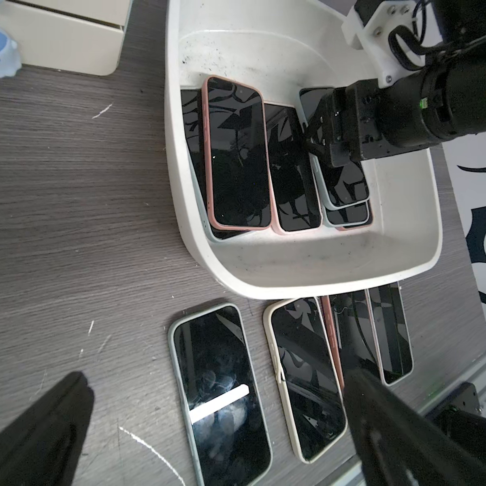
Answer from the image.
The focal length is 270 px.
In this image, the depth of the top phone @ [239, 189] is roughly 27.4 cm.
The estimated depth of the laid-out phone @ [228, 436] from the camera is 24.3 cm.
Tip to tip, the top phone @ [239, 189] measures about 14.9 cm.
